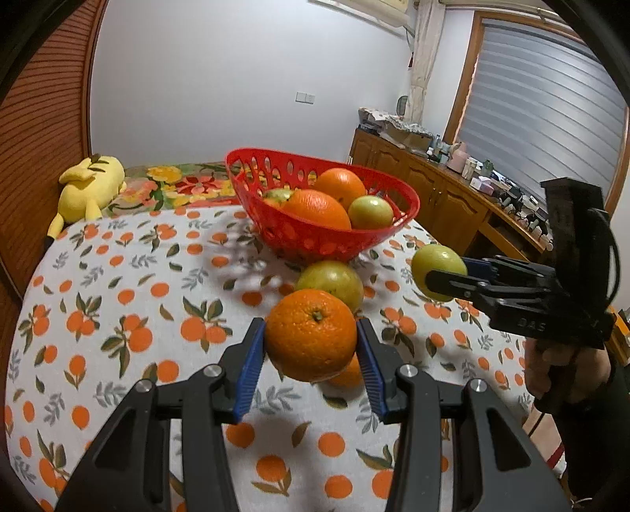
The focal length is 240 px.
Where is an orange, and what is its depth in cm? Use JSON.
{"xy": [311, 335], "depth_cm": 9.8}
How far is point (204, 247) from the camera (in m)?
0.282
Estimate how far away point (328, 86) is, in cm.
176.0
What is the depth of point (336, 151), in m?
2.260
